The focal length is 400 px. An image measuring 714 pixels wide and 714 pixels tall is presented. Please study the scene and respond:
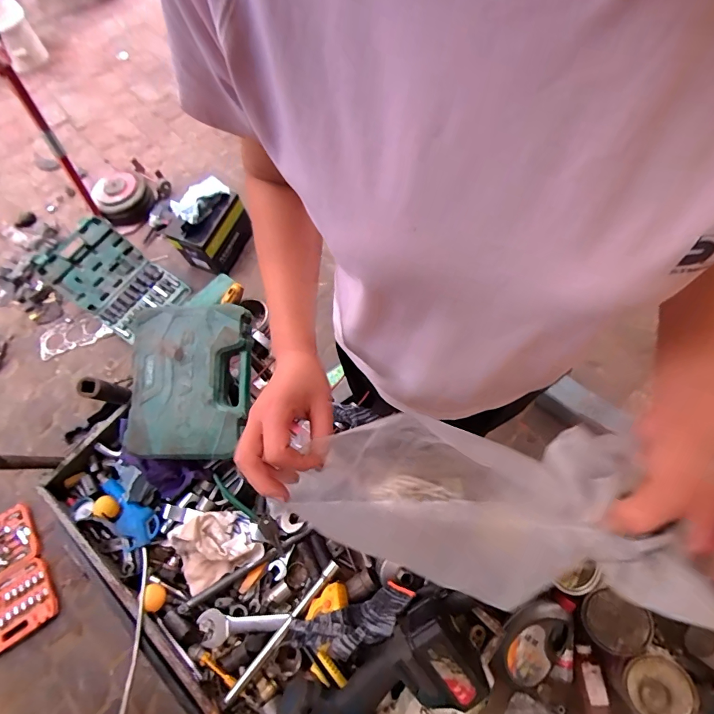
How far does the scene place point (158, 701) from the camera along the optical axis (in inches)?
42.37

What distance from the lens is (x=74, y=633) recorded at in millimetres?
1147

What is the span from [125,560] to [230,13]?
0.736 meters

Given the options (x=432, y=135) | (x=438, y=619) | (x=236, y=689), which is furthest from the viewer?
(x=236, y=689)

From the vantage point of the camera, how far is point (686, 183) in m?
0.177

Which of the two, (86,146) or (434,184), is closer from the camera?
(434,184)

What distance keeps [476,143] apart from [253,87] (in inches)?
5.02

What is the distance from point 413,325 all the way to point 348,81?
0.171 meters

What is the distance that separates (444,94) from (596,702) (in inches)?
56.28

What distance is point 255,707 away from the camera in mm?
566

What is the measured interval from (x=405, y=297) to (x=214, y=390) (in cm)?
44.5

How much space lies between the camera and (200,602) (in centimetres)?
60.8

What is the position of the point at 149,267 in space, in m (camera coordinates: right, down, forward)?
(-0.854, -0.370, 1.656)

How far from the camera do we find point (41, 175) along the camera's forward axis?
1.872 metres

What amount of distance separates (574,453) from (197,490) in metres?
0.596

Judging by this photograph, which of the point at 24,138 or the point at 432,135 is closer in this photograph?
the point at 432,135

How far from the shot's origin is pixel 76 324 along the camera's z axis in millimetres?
1535

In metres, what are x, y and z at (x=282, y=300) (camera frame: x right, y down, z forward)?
(-0.078, -0.059, 0.422)

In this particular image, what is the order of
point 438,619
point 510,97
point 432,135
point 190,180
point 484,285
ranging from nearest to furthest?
point 510,97, point 432,135, point 484,285, point 438,619, point 190,180

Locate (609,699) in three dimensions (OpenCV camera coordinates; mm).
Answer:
(643, 870, 1021)

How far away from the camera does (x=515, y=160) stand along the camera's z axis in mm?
183

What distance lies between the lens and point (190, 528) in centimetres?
63.7

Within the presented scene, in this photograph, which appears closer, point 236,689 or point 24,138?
point 236,689
